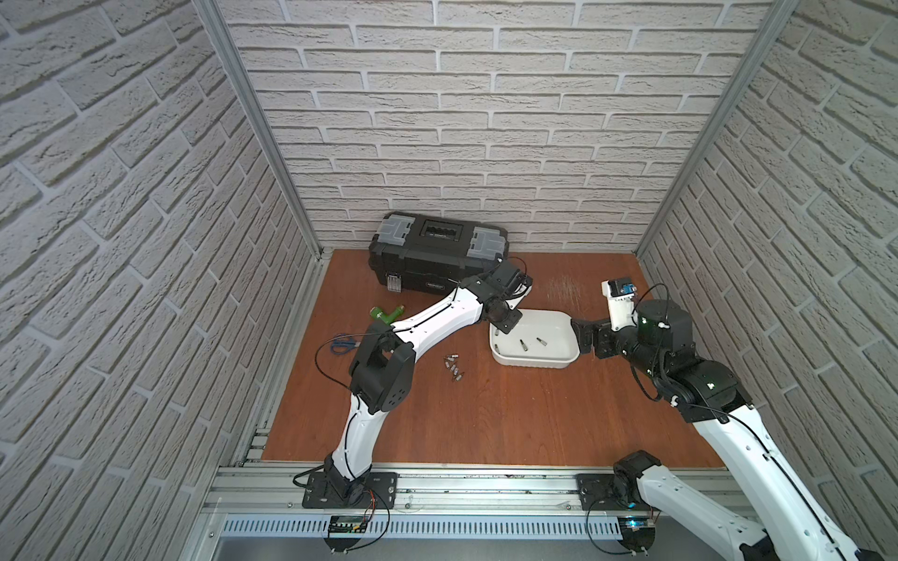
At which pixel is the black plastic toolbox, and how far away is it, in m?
(443, 252), 0.982 m
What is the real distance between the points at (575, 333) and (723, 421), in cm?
27.8
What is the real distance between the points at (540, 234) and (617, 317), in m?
0.650
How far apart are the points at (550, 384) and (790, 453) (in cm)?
49.4
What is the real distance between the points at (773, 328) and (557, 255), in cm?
62.7
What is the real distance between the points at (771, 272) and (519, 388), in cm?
62.6
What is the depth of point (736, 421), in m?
0.419
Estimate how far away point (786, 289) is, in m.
0.700
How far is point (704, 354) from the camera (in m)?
0.937
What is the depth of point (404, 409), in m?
0.875
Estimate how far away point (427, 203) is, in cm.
111.1
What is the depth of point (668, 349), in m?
0.487
